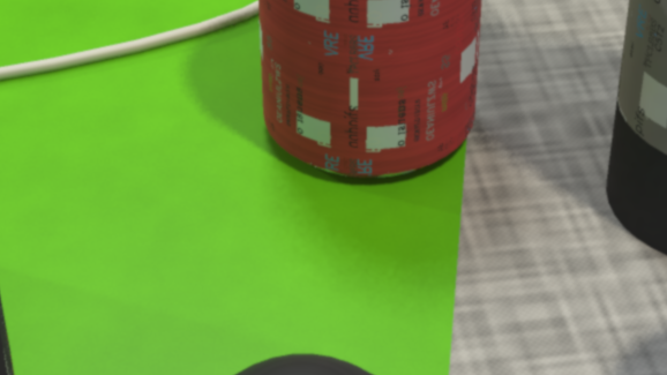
more distant: the surface at 409,149 or the surface at 260,369:
The surface at 409,149
depth of the surface at 304,339:
50.1 centimetres
estimated depth of the surface at 440,212:
54.9 centimetres
camera range to the surface at 83,241:
53.8 centimetres
the surface at 304,339 ↔ the surface at 590,252 distance:
10.4 centimetres
